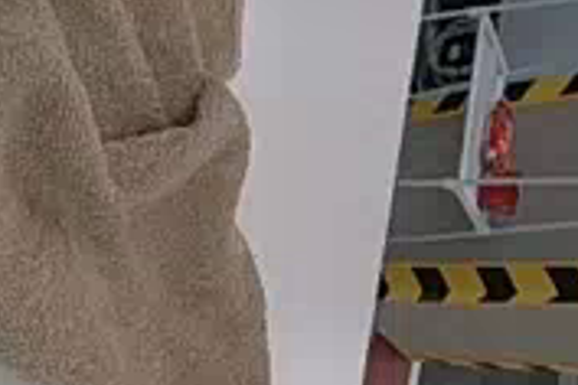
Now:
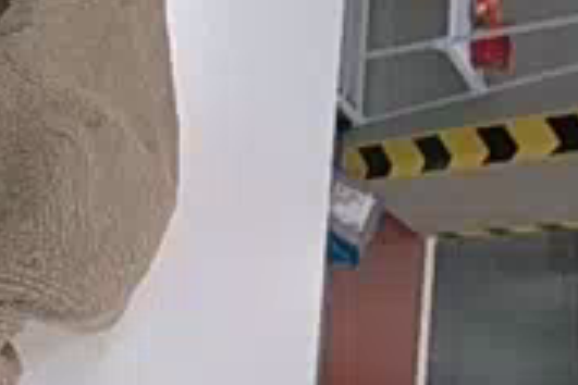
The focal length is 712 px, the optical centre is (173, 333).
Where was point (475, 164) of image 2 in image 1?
[472, 300]
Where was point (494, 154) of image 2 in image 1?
[492, 294]
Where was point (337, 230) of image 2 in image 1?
hidden
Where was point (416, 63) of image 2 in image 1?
[424, 197]
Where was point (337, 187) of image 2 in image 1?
hidden
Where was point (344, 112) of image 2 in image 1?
hidden
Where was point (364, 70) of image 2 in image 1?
hidden
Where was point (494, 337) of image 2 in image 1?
out of view
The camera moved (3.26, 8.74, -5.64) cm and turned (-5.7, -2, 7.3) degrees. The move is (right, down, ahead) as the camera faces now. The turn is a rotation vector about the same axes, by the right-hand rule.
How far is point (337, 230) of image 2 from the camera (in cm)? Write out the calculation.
In image 1: hidden, so can't triangulate
Estimated depth ≈ 216.5 cm
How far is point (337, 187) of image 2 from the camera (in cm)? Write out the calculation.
In image 1: hidden, so can't triangulate
Estimated depth ≈ 214.4 cm
